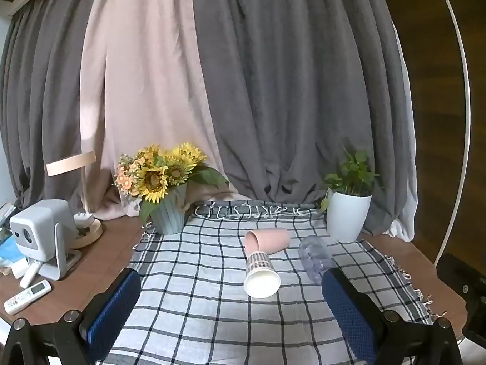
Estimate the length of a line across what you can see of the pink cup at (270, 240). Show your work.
Physical span ≈ 12.5 cm
Endpoints: (243, 242), (290, 240)
Span in the image = √((290 - 243)² + (242 - 240)²) = 47 px
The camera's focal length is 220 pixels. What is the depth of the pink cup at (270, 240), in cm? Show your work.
Distance = focal length × physical span / span in the image = 220 × 12.5 / 47 = 58.5 cm
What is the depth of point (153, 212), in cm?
63.9
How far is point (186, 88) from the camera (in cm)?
62.0
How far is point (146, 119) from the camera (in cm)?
65.1
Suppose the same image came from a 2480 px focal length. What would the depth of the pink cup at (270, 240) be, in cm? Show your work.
Distance = focal length × physical span / span in the image = 2480 × 12.5 / 47 = 659.6 cm
